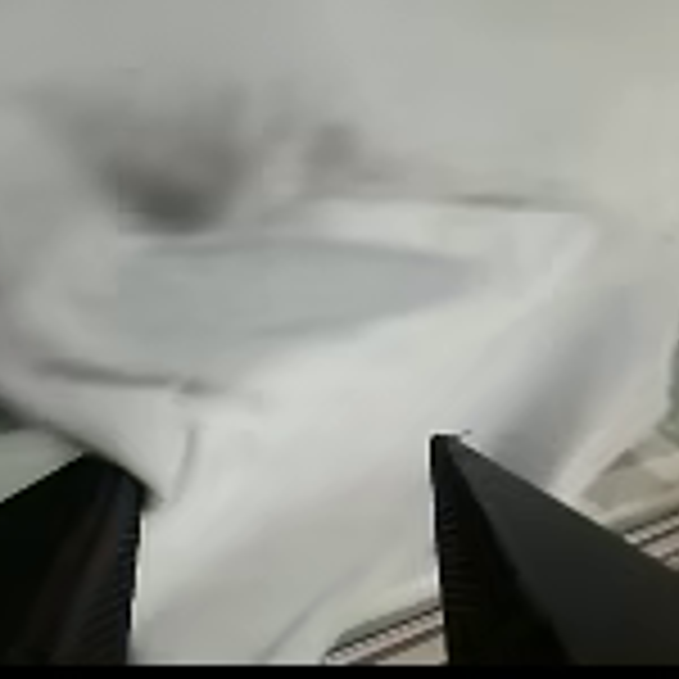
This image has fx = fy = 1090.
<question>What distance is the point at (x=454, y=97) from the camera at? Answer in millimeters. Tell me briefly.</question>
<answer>Looks like 179 millimeters.</answer>
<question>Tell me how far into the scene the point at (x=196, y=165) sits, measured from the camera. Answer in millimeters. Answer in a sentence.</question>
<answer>It's 153 millimeters away.</answer>
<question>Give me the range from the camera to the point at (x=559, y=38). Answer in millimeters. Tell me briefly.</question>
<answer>Roughly 185 millimeters.</answer>
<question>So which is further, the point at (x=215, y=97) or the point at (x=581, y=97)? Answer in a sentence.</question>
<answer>I'd go with the point at (x=581, y=97).</answer>
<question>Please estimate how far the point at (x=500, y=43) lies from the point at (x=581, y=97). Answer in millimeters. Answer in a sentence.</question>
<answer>That's roughly 33 millimeters.</answer>
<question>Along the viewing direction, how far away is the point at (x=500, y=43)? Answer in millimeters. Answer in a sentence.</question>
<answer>The point at (x=500, y=43) sits about 176 millimeters away.</answer>
